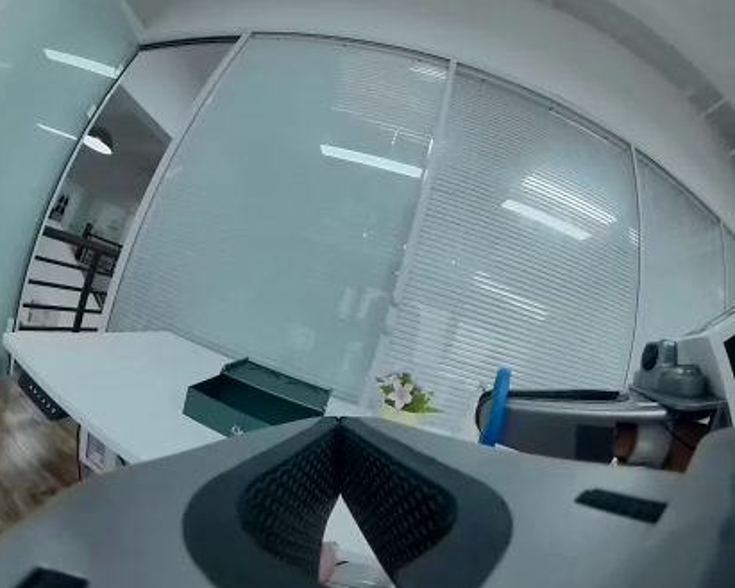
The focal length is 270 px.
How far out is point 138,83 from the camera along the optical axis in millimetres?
1390

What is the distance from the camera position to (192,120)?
1.025 metres

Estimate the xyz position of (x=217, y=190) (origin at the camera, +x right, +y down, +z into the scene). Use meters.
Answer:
(-0.632, -0.440, 0.995)

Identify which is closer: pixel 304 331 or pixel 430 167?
pixel 304 331

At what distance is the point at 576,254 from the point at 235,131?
1.632m

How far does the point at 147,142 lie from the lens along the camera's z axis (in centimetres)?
264.4

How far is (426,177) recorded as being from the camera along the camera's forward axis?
40.18 inches

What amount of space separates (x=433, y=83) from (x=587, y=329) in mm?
1341

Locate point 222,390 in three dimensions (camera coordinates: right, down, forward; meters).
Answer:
(-0.331, 0.226, 0.555)

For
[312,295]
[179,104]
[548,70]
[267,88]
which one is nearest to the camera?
[312,295]

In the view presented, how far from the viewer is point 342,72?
3.580ft

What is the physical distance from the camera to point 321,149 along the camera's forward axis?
103.2 cm

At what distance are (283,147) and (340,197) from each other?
1.166ft

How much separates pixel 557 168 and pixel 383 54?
1.045 metres

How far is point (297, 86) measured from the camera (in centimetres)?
107.2

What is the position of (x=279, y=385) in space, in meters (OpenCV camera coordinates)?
(-0.212, 0.225, 0.621)

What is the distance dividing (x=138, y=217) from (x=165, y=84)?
6.146 ft

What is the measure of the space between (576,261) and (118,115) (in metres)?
4.297

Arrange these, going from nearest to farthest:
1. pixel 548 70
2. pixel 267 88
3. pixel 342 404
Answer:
pixel 342 404 < pixel 267 88 < pixel 548 70

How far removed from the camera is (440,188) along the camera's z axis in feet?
3.397

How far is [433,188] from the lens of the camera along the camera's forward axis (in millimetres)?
1033

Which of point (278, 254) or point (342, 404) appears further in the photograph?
point (278, 254)

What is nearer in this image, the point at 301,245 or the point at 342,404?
the point at 342,404
